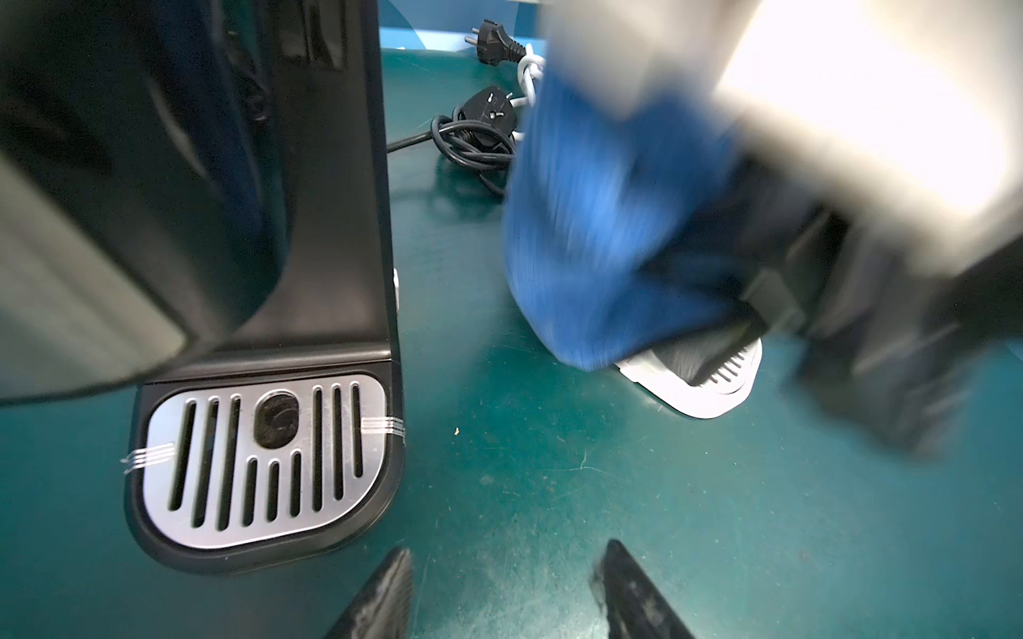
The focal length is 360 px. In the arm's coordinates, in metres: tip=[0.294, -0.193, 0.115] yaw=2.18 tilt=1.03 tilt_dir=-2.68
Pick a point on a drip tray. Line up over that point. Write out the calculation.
Drip tray: pixel (264, 464)
Where the gripper would land: (457, 543)
Error right in the image ≈ -0.092 m
Error up in the image ≈ 0.029 m
Image right, in the arm's axes = (cos(yaw), sin(yaw)) = (cos(2.18), sin(2.18)) = (-0.572, 0.820)
Image up, in the arm's axes = (-sin(yaw), cos(yaw)) = (-0.820, -0.572)
Move = error right × image right + error up × image up = -0.092 × (-0.572, 0.820) + 0.029 × (-0.820, -0.572) = (0.029, -0.092) m
Goal = tip + move = (0.294, -0.193) + (0.029, -0.092) = (0.323, -0.285) m
Distance to move = √(0.029² + (-0.092)²) = 0.096 m
Lined up before the move (within 0.02 m)? 0.096 ≥ 0.02, so no
